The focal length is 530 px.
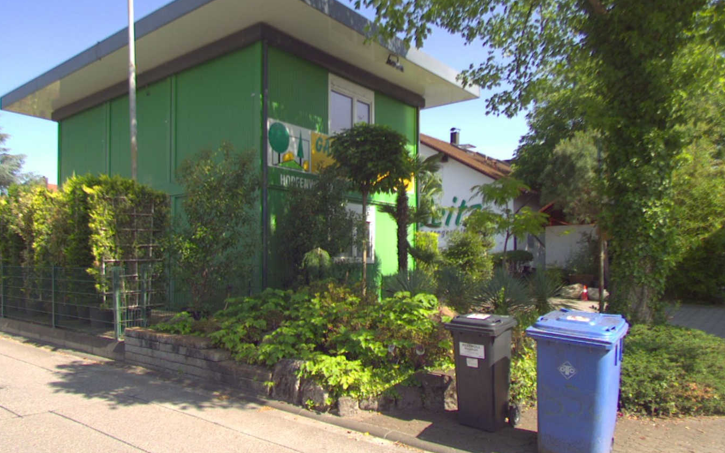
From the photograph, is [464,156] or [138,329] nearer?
[138,329]

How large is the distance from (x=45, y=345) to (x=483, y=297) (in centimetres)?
740

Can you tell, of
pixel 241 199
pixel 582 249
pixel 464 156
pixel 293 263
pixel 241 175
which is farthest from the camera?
pixel 464 156

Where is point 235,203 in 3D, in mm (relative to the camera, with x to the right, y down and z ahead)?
(-1998, -354, 8257)

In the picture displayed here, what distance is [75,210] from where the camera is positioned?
8.55 meters

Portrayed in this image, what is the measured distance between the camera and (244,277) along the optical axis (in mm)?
8475

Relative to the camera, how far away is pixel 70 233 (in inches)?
360

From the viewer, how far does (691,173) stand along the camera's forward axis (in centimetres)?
727

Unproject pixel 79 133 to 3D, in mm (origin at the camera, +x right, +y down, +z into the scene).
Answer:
(-8198, -2641, 14743)

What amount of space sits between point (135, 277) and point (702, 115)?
8041 millimetres

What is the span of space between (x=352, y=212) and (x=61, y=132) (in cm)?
1067

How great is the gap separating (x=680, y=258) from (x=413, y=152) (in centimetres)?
589

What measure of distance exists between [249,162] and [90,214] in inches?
105

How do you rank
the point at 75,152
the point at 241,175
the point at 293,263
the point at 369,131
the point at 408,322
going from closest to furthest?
the point at 408,322
the point at 241,175
the point at 293,263
the point at 369,131
the point at 75,152

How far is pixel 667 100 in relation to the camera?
6.68m

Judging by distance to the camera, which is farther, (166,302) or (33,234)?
(33,234)

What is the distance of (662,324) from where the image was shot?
22.4 feet

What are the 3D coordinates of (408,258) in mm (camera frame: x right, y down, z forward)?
(991, 706, 12053)

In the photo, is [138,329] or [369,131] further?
[369,131]

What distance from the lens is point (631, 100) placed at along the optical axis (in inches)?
280

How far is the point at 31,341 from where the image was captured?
29.8ft

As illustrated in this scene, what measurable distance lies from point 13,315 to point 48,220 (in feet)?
9.99

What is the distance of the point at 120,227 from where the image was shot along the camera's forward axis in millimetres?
8176
